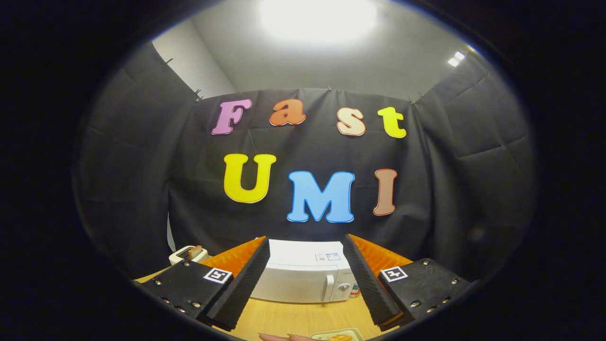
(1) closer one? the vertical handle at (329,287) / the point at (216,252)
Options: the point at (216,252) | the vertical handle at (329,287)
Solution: the vertical handle at (329,287)
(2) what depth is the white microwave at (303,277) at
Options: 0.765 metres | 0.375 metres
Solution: 0.375 metres
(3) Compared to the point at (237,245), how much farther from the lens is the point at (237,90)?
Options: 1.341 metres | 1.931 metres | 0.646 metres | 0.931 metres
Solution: 1.341 metres
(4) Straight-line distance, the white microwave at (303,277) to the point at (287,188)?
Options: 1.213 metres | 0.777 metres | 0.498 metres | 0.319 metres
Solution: 0.498 metres
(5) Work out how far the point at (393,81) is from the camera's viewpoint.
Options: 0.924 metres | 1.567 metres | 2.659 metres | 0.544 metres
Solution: 1.567 metres
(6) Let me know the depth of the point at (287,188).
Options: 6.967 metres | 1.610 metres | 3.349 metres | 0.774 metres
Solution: 0.774 metres
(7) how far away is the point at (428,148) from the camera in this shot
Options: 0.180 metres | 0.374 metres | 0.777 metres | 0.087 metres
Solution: 0.777 metres
